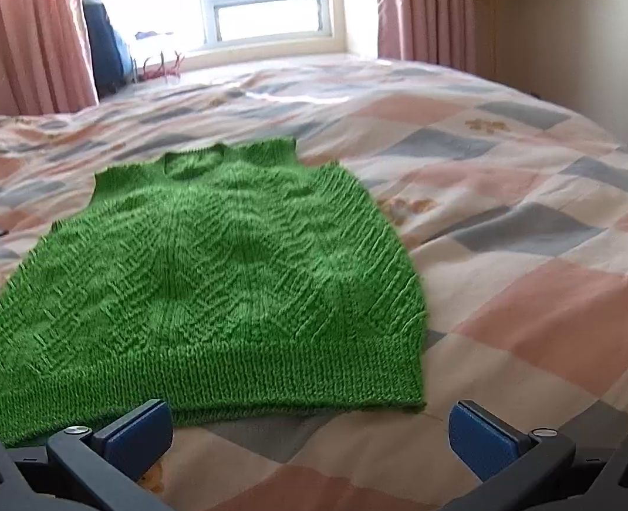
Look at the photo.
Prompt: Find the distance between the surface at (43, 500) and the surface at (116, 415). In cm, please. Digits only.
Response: 21.0

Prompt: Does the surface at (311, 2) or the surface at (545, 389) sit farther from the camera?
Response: surface at (311, 2)

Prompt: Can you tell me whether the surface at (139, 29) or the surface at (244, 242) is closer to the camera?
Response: surface at (244, 242)

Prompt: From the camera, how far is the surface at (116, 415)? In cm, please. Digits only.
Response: 23.9

